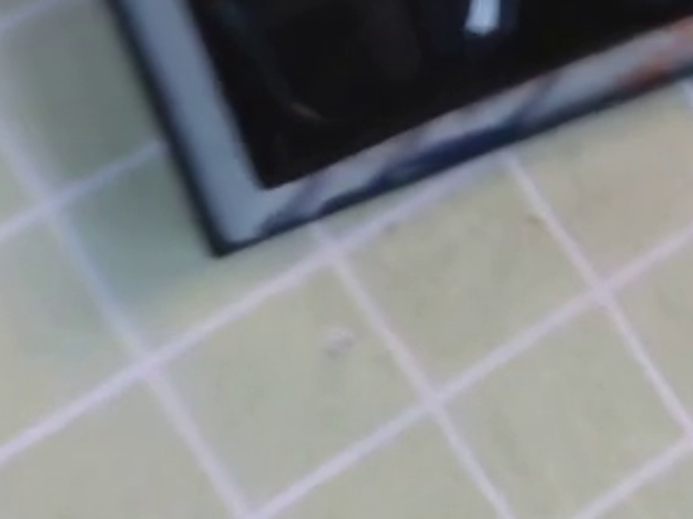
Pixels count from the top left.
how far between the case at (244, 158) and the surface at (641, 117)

11.1 cm

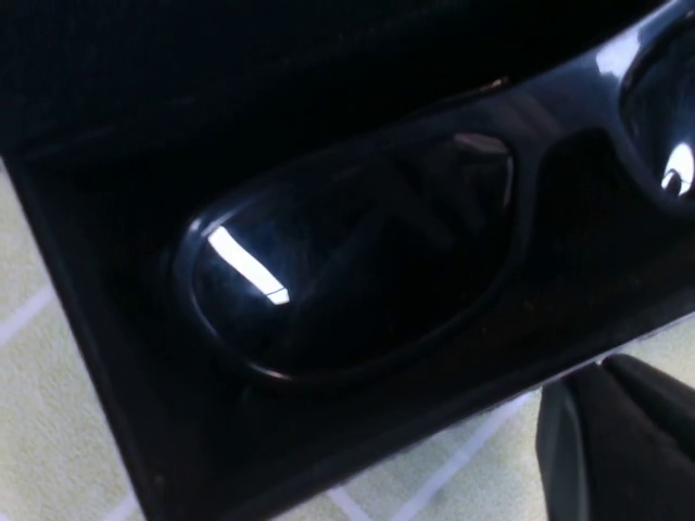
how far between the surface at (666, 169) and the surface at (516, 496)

7.4 cm

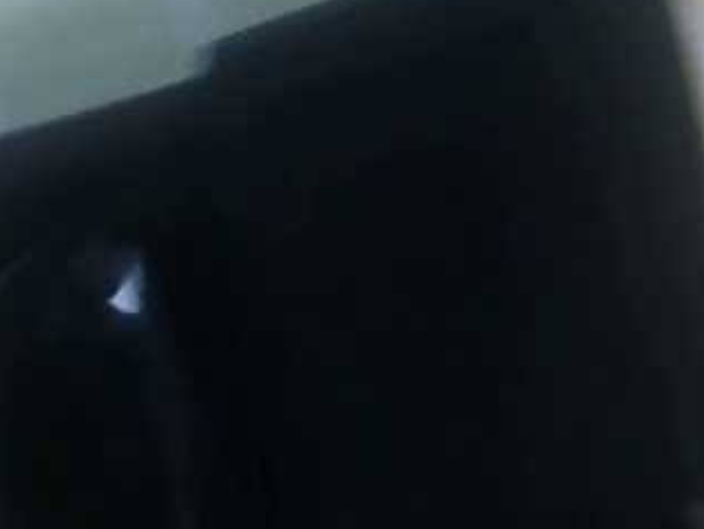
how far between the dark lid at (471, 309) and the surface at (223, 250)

4.0 cm

